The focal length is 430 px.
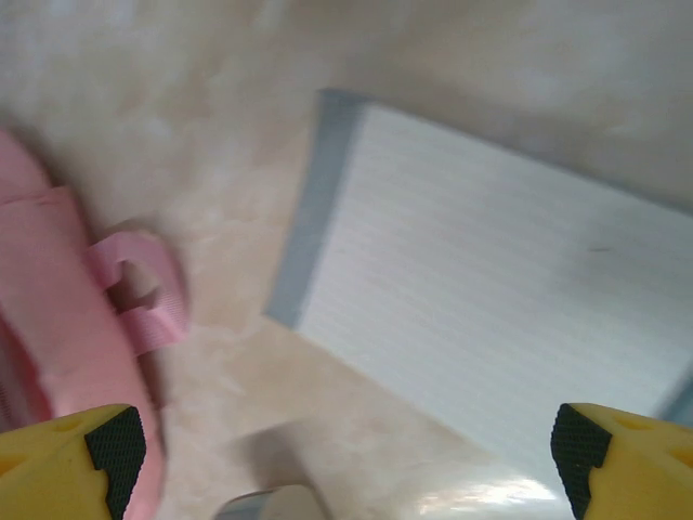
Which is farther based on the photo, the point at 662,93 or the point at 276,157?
the point at 276,157

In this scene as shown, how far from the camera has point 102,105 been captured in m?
0.219

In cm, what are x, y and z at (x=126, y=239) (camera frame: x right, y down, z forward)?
(-11.6, -1.3, 22.3)

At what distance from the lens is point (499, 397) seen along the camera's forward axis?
148mm

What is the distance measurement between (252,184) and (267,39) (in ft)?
0.188

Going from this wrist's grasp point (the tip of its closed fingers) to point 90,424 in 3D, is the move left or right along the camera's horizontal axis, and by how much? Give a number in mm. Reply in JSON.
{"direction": "left", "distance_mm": 49}

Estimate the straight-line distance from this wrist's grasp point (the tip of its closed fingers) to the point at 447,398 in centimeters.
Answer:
7.5

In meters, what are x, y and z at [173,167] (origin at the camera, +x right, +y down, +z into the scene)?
(-0.082, -0.046, 0.202)

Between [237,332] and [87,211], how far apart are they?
122 mm

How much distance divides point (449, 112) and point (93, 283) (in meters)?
0.186

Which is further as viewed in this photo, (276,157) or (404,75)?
(276,157)

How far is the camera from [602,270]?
4.96 inches

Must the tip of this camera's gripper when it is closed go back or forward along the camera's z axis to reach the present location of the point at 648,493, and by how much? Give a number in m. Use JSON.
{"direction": "back", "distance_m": 0.027}

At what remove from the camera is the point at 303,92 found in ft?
0.533

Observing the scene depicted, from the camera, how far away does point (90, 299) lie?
204mm

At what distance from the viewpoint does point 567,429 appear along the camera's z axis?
88mm

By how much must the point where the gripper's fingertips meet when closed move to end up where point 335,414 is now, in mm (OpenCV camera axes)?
(-6, 29, 90)

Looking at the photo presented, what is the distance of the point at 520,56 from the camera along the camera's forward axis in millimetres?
126

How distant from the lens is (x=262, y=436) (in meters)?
0.207

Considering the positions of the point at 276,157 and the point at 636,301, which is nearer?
the point at 636,301

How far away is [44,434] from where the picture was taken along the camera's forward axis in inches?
2.97

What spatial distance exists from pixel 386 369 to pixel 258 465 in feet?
0.315

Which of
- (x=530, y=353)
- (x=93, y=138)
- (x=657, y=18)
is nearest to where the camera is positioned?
(x=657, y=18)

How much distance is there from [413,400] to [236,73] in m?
0.150

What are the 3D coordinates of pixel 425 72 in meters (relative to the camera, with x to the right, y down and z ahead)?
(0.026, -0.064, 0.140)

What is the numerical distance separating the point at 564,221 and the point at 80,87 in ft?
0.798

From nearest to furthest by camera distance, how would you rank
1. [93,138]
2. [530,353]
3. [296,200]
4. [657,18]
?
[657,18]
[530,353]
[296,200]
[93,138]
